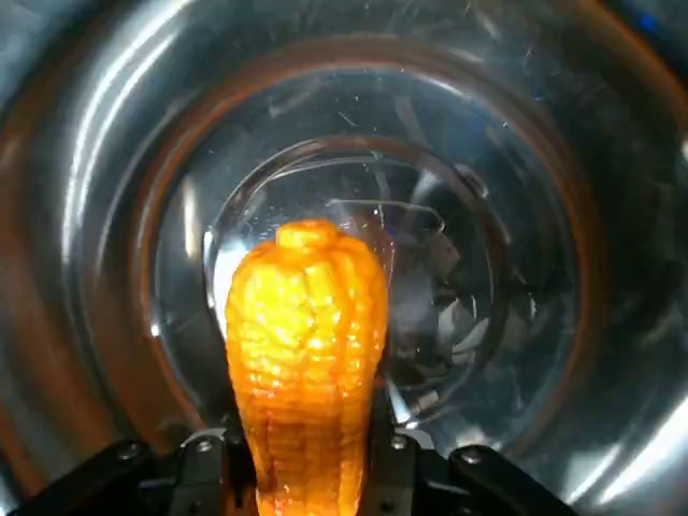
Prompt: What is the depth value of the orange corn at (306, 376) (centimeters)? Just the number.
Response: 8.4

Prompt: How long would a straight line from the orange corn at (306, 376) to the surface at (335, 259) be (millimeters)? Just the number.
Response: 24

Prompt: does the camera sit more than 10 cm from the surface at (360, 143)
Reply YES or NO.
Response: YES

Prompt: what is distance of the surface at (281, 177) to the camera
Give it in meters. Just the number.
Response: 0.233

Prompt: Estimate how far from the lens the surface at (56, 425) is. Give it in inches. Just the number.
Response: 8.5

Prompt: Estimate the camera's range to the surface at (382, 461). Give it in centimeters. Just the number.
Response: 10.0

